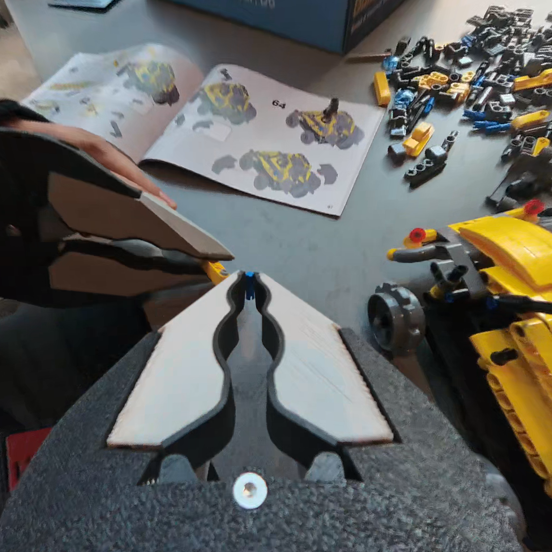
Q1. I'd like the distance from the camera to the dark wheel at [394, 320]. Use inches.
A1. Around 5.6 inches

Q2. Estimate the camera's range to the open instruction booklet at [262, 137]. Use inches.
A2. Around 10.4 inches

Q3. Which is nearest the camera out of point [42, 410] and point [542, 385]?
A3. Point [542, 385]

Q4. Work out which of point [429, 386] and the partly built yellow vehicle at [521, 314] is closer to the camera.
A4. The partly built yellow vehicle at [521, 314]

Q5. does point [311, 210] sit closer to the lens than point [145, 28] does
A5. Yes

